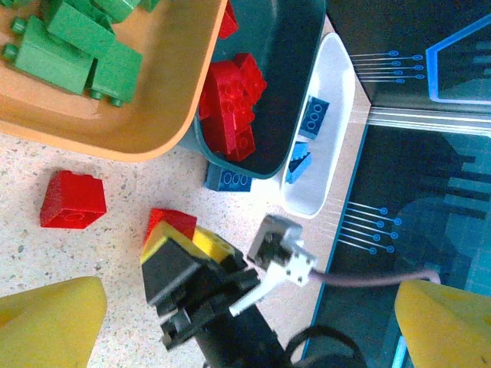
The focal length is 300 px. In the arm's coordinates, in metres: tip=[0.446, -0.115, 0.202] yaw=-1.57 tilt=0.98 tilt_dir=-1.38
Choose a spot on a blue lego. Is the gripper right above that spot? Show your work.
Blue lego: pixel (316, 110)
Spot straight below the gripper: (19, 184)
Gap right in the image ≈ 0.409 m
Gap up in the image ≈ 0.024 m
Image right, in the arm's axes = (cos(yaw), sin(yaw)) = (cos(-1.57), sin(-1.57)) = (0.001, -1.000)
Image up, in the arm's axes = (-sin(yaw), cos(yaw)) = (1.000, 0.001)
Move = gap right * image right + gap up * image up = 0.409 * (0.001, -1.000) + 0.024 * (1.000, 0.001) = (0.024, -0.409) m
New position = tip + move = (0.446, -0.115) + (0.024, -0.409) = (0.470, -0.524) m
Length of the move = sqrt(0.024^2 + (-0.409)^2) = 0.410 m
Lined up (within 0.02 m)? 0.410 >= 0.02, so no
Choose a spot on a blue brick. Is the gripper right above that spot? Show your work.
Blue brick: pixel (297, 166)
Spot straight below the gripper: (19, 184)
Gap right in the image ≈ 0.336 m
Gap up in the image ≈ -0.054 m (measured in the arm's xy plane; from this camera angle, the point appears above the landing spot)
Image right, in the arm's axes = (cos(yaw), sin(yaw)) = (cos(-1.57), sin(-1.57)) = (0.001, -1.000)
Image up, in the arm's axes = (-sin(yaw), cos(yaw)) = (1.000, 0.001)
Move = gap right * image right + gap up * image up = 0.336 * (0.001, -1.000) + (-0.054) * (1.000, 0.001) = (-0.054, -0.336) m
New position = tip + move = (0.446, -0.115) + (-0.054, -0.336) = (0.392, -0.451) m
Length of the move = sqrt((-0.054)^2 + (-0.336)^2) = 0.340 m
Lined up (within 0.02 m)? 0.340 >= 0.02, so no
